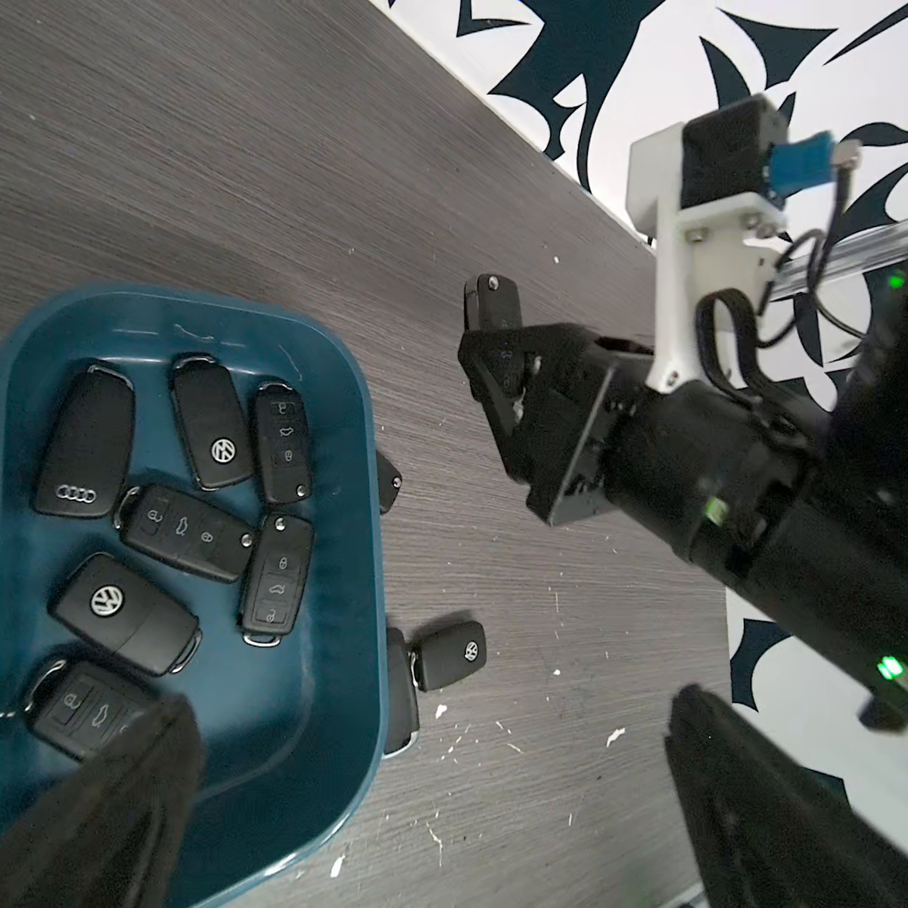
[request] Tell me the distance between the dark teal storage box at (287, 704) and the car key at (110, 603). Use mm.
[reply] 116 mm
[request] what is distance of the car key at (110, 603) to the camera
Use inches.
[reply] 9 in
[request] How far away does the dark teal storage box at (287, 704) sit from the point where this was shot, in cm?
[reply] 30 cm
